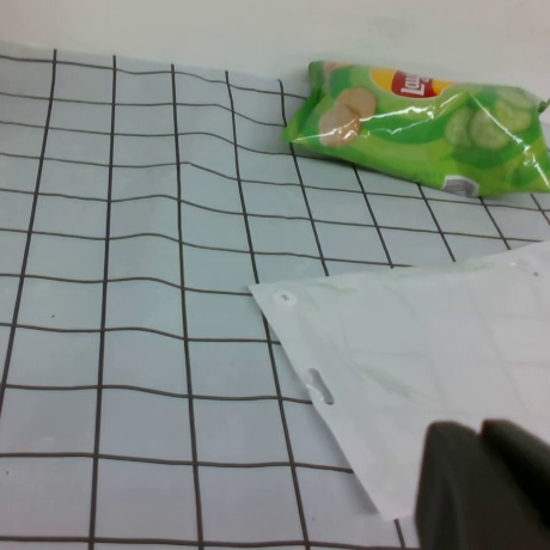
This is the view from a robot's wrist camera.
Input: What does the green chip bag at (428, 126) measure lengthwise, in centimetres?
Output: 20.9
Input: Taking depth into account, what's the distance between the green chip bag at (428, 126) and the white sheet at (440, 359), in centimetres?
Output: 23.8
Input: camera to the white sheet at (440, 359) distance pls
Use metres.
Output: 0.468
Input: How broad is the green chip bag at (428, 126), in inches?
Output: 3.4
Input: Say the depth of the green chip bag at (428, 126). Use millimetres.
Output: 617
